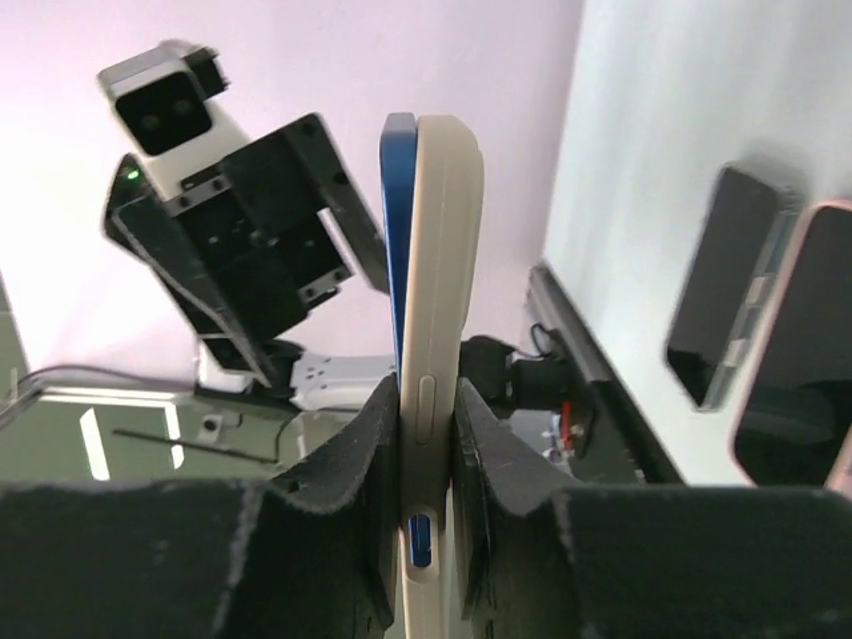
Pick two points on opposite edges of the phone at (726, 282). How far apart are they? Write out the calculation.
True size ≈ 14.8 cm
Edge pixels: (687, 391), (767, 171)
Size in the image = √((767 − 687)² + (391 − 171)²) = 234 px
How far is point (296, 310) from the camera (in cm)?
31.4
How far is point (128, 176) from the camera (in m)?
0.33
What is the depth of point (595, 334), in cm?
57.1
